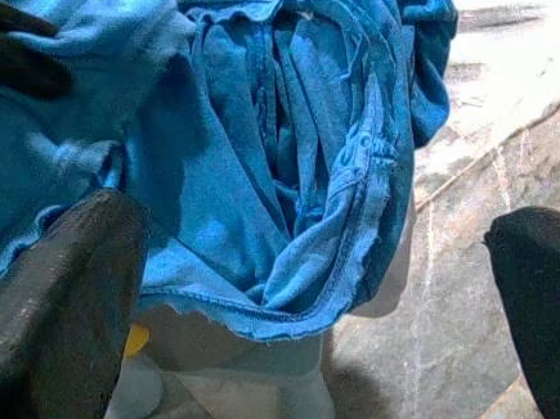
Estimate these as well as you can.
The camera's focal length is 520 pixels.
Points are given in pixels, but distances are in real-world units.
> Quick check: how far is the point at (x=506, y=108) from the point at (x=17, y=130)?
1064 mm
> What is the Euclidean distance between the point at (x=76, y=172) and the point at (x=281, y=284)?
108 mm
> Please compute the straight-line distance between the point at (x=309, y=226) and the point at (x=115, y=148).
100 mm
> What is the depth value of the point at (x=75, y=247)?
73 mm
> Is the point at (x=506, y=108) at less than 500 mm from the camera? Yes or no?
no
